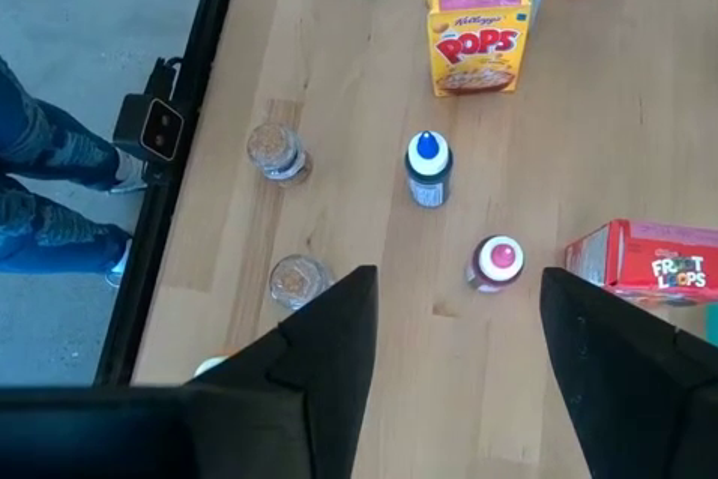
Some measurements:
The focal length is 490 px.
Q: Please estimate how far the blue-capped bottle seen at (427, 164) lies ahead of the gripper tips along its pointing axis. (in millimetres)
A: 220mm
Q: Can you confirm the jaws are lined up with the blue-capped bottle seen at (427, 164) to within 20mm?
A: No
Q: What side-to-side motion aligns the claw with the red cereal box seen at (654, 263)? (in millimetres)
A: 123mm to the right
Q: What's the straight-line gap from fingertip to the red-capped bottle seen at (499, 263)? (in millimetres)
A: 202mm
Q: If we only count the gripper's forward direction, how far is the red cereal box seen at (654, 263) from the fingertips? (in millimetres)
A: 151mm
